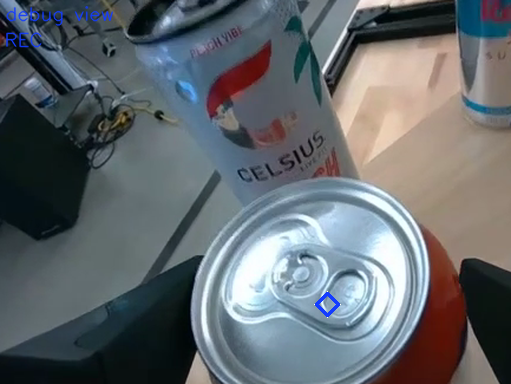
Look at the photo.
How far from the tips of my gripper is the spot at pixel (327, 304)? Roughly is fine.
3 cm
